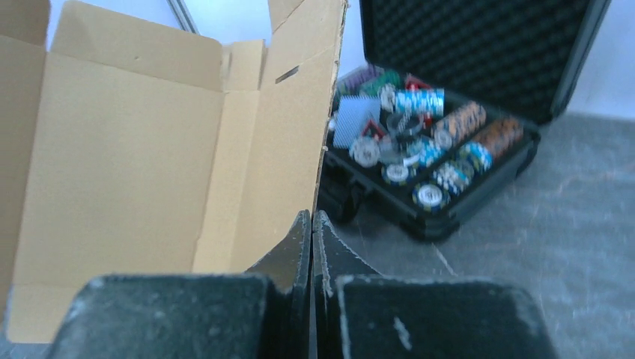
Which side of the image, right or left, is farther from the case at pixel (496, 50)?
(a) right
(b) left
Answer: b
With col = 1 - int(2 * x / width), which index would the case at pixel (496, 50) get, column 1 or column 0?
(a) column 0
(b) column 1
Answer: a
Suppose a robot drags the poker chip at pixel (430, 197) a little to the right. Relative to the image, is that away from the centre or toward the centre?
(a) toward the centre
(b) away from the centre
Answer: b
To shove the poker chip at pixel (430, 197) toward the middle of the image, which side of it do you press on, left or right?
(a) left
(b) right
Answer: b
